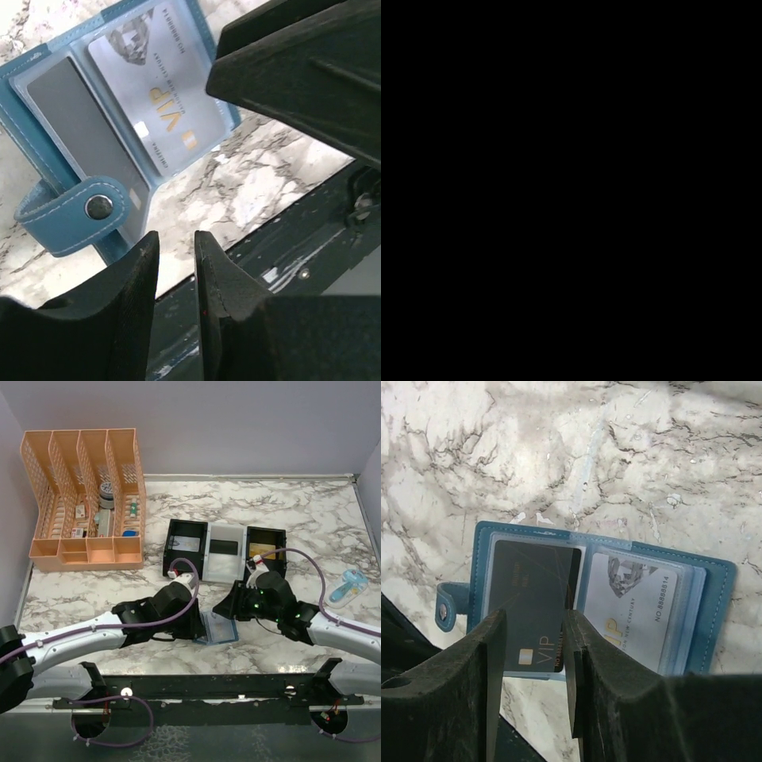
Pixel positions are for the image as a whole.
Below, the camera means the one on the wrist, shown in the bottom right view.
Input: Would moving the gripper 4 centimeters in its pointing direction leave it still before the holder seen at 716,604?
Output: No
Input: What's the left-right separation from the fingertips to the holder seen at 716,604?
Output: 8.9 centimeters right
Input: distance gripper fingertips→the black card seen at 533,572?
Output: 6.6 centimeters
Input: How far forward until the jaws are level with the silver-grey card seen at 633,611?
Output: 2.5 centimeters
